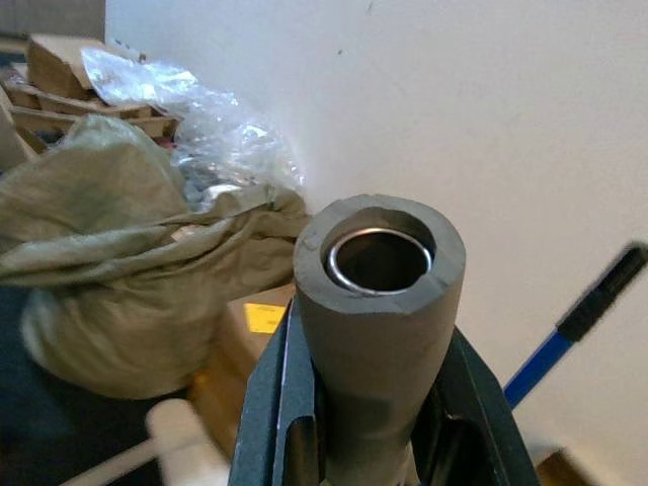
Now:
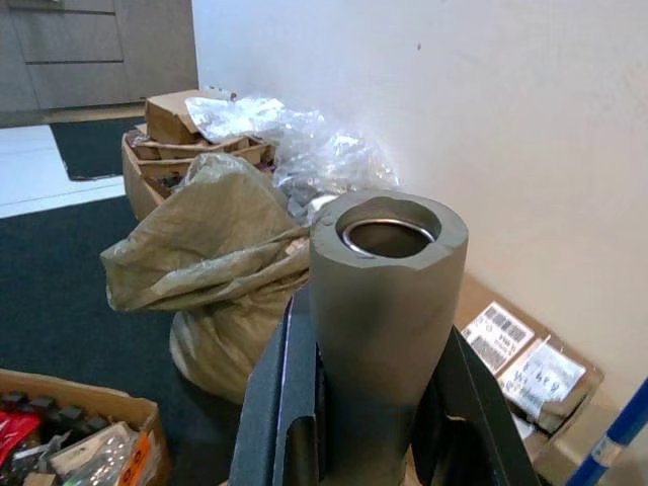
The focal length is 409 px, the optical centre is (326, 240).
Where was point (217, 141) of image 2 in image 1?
[113, 103]
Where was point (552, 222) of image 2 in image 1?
hidden
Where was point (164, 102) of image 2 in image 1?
[53, 46]
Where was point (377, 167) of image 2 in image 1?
[283, 163]
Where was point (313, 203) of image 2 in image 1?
[211, 189]
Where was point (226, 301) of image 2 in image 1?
[96, 283]
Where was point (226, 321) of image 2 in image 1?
[93, 305]
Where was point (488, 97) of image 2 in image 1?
[396, 116]
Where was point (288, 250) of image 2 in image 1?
[174, 236]
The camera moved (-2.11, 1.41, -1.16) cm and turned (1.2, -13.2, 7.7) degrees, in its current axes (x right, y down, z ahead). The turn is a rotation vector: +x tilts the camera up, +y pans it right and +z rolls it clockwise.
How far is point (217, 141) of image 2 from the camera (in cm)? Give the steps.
Same point in image 1: (113, 103)
Lens distortion: small
Corrected for the turn = (113, 103) rotated by (-1.2, 13.2, -7.7) degrees = (208, 145)
Parallax in x = 208 - 217 = -9 px, too small to triangulate
Estimated depth: about 106.9 cm
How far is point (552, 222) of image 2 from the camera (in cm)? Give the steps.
Same point in image 1: hidden, so can't triangulate
Estimated depth: about 72.5 cm
